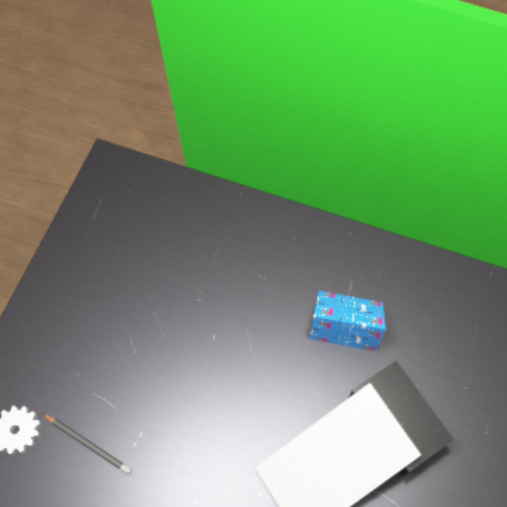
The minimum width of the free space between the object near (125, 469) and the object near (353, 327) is 25.1 centimetres.
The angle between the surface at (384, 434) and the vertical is 71 degrees.
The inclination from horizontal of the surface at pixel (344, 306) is 53 degrees.
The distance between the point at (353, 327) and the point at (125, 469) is 29.7 centimetres.
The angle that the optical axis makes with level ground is 66 degrees.
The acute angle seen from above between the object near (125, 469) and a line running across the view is 33 degrees.
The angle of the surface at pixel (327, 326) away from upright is 1 degree.
